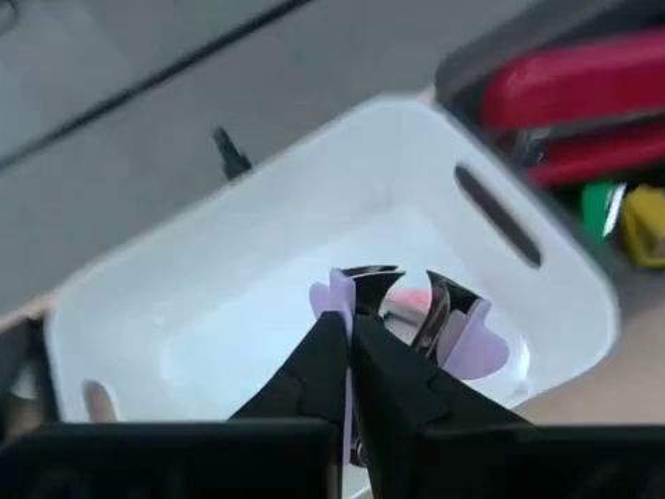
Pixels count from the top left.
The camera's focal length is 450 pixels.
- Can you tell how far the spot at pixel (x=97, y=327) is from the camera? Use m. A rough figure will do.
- Looking through the camera, the spot at pixel (x=97, y=327) is about 0.20 meters away.
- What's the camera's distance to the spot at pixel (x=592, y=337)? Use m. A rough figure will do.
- The spot at pixel (x=592, y=337) lies at roughly 0.15 meters from the camera.
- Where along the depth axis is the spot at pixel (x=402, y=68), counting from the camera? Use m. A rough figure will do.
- The spot at pixel (x=402, y=68) has a depth from the camera of 1.44 meters.
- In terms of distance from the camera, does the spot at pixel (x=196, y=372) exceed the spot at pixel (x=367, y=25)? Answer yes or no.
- No
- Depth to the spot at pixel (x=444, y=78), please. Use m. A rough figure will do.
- The spot at pixel (x=444, y=78) lies at roughly 0.21 meters from the camera.
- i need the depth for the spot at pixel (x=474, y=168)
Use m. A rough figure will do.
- The depth of the spot at pixel (x=474, y=168) is 0.19 meters.
